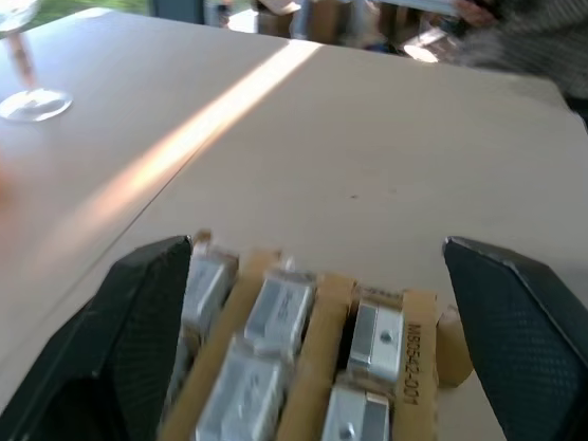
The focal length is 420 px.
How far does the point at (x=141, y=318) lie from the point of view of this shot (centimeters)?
6.7 cm
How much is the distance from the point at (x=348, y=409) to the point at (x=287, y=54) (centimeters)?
52.6 cm
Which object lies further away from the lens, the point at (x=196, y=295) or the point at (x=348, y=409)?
The point at (x=196, y=295)
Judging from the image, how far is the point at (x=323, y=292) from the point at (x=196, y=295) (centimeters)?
6.6 cm
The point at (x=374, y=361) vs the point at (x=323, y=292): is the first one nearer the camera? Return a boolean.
True
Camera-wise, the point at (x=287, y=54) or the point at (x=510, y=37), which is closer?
The point at (x=287, y=54)
